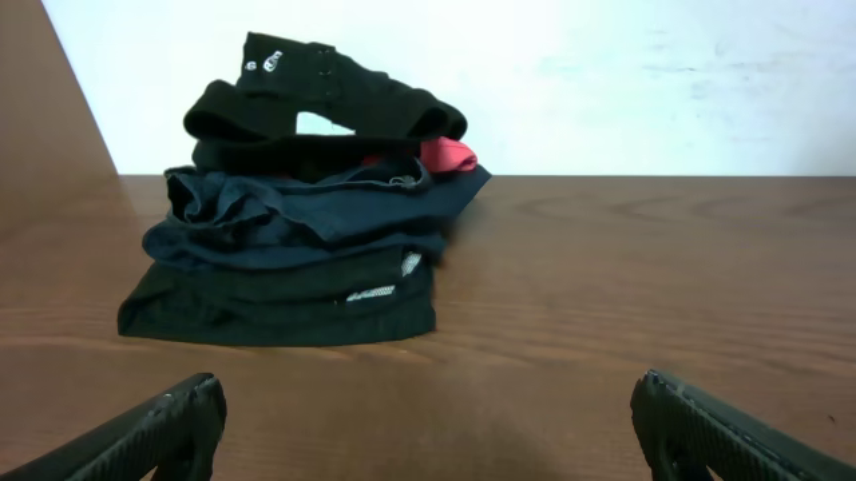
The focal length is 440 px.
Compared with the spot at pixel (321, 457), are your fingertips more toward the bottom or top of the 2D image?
Top.
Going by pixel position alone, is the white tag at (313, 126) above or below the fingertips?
Above.
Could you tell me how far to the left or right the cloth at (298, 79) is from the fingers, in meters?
0.127 m left.
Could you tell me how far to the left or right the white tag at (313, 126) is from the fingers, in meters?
0.095 m left.
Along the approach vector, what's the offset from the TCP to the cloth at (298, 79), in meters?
Roughly 0.368 m.
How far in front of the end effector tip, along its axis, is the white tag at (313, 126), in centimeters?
Roughly 28.3 cm.
